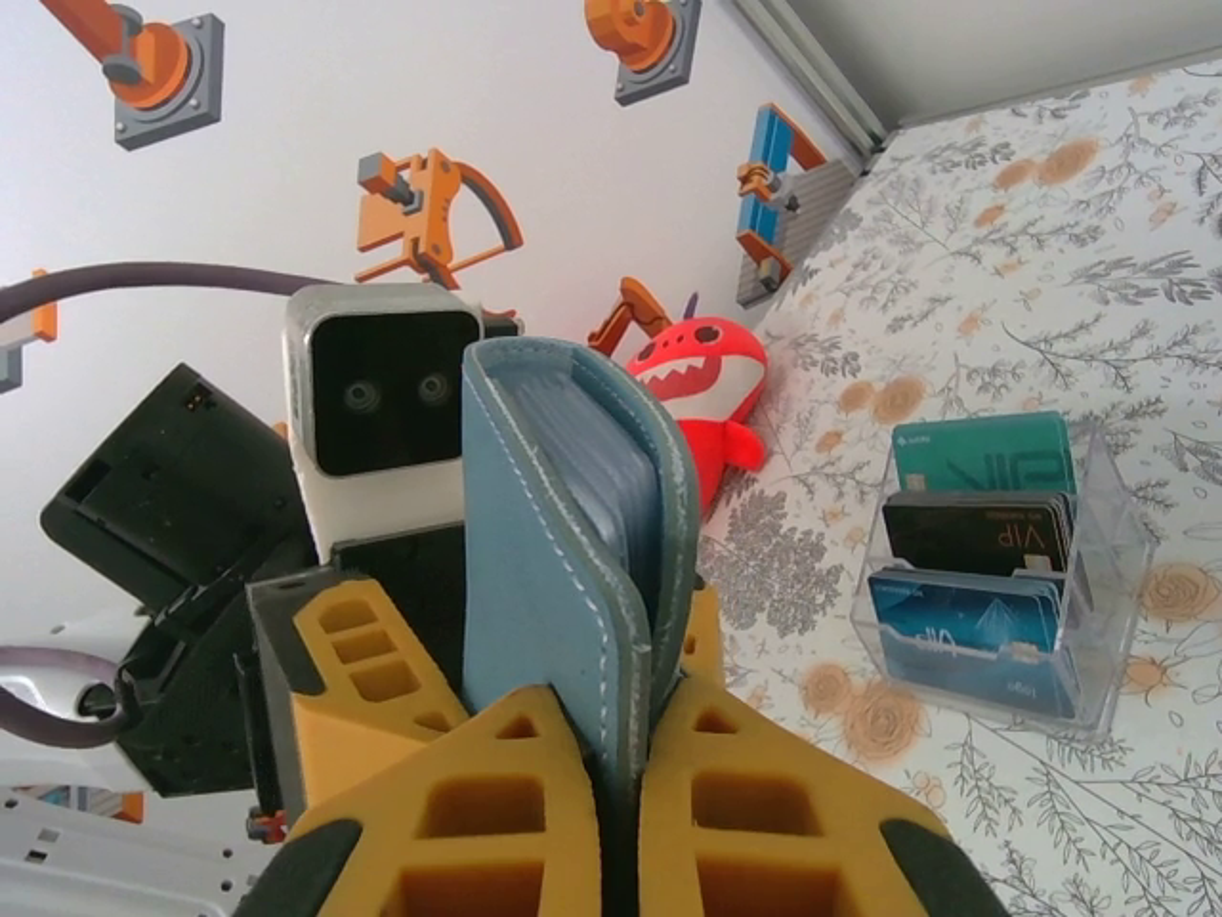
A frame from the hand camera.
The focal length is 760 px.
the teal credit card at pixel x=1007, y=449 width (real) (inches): 1.3
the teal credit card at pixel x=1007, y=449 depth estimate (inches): 13.4
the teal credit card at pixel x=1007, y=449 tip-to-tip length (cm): 8.5
